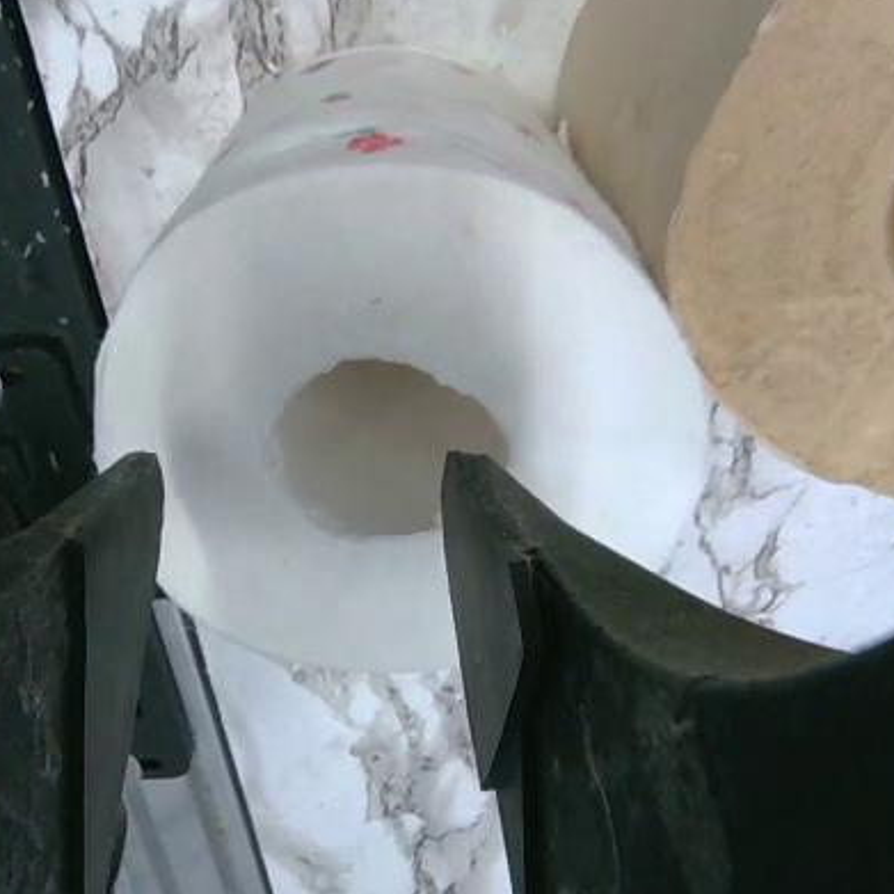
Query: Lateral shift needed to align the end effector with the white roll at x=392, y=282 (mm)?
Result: right 15 mm
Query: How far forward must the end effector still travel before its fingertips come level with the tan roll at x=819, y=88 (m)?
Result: about 0.034 m
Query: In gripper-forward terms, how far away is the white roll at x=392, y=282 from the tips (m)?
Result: about 0.019 m
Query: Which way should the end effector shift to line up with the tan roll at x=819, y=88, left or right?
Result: right
